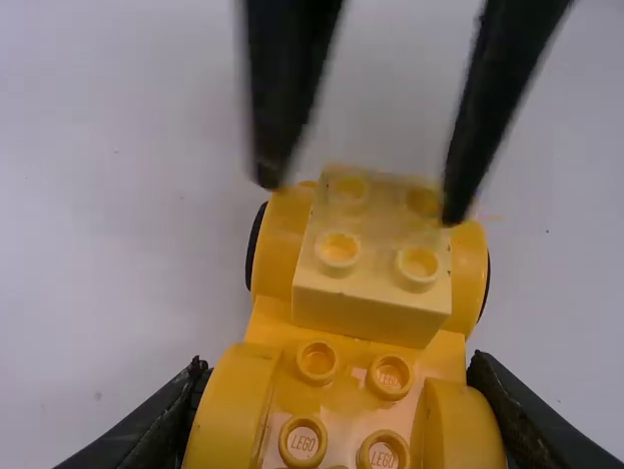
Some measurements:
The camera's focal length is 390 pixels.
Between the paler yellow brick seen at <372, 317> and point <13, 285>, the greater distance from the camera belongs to point <13, 285>.
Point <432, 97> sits 183mm from the camera.
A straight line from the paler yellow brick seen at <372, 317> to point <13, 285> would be 106mm long.
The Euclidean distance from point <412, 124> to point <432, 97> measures 25mm.
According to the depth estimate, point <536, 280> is 126mm from the camera.
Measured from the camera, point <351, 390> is 84mm away.
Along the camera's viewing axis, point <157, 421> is 65mm out.
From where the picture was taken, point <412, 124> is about 170mm away.
